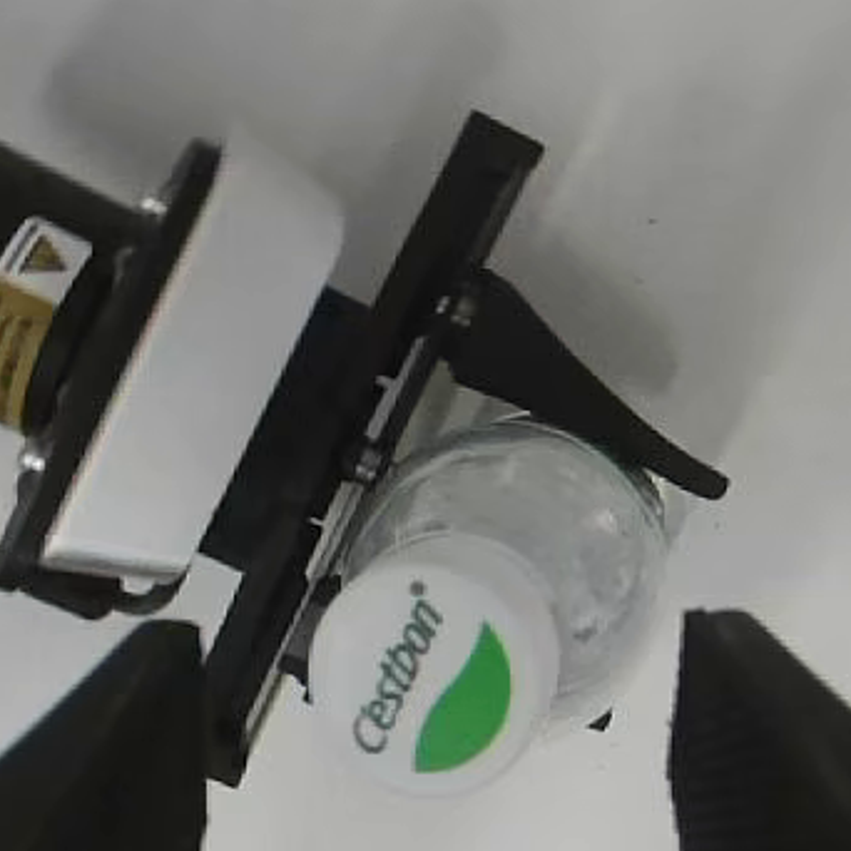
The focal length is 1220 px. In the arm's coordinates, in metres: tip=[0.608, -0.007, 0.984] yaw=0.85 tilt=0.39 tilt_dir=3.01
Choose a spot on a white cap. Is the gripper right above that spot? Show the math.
White cap: pixel (436, 650)
Spot straight below the gripper: (480, 651)
Gap right in the image: about -0.005 m
Gap up in the image: about 0.000 m
Image right, in the arm's axes = (cos(yaw), sin(yaw)) = (cos(0.85), sin(0.85)) = (0.660, 0.751)
Image up, in the arm's axes = (-sin(yaw), cos(yaw)) = (-0.751, 0.660)
Move = gap right * image right + gap up * image up = -0.005 * (0.660, 0.751) + 0.000 * (-0.751, 0.660) = (-0.003, -0.004) m
Goal = tip + move = (0.608, -0.007) + (-0.003, -0.004) = (0.605, -0.011) m
Length of the move = sqrt((-0.003)^2 + (-0.004)^2) = 0.005 m
Lined up (within 0.02 m)? 0.005 < 0.02, so yes
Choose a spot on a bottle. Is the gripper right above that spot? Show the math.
Bottle: pixel (503, 568)
Spot straight below the gripper: (480, 651)
Gap right in the image: about 0.002 m
Gap up in the image: about 0.008 m
Image right, in the arm's axes = (cos(yaw), sin(yaw)) = (cos(0.85), sin(0.85)) = (0.660, 0.751)
Image up, in the arm's axes = (-sin(yaw), cos(yaw)) = (-0.751, 0.660)
Move = gap right * image right + gap up * image up = 0.002 * (0.660, 0.751) + 0.008 * (-0.751, 0.660) = (-0.005, 0.007) m
Goal = tip + move = (0.608, -0.007) + (-0.005, 0.007) = (0.603, 0.000) m
Length of the move = sqrt((-0.005)^2 + 0.007^2) = 0.009 m
Lined up (within 0.02 m)? 0.009 < 0.02, so yes
